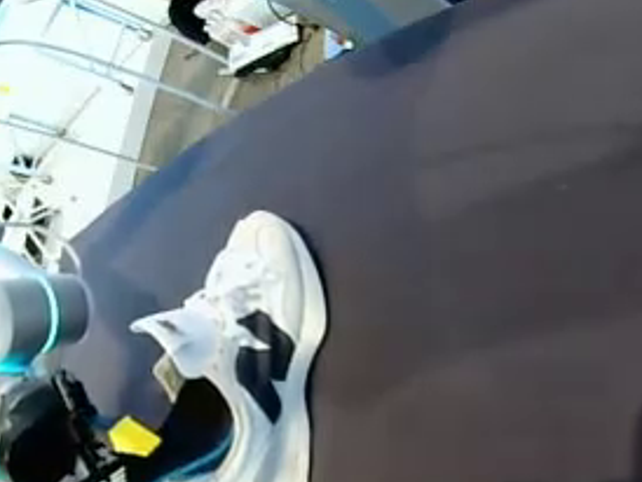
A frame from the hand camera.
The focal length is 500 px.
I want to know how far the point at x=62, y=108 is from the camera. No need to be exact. 379cm.
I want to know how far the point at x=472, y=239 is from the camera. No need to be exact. 38cm.
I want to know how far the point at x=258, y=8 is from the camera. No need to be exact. 223cm.
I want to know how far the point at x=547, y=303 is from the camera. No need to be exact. 32cm.
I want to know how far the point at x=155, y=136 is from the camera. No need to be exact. 300cm.
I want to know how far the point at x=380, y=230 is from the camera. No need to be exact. 44cm.
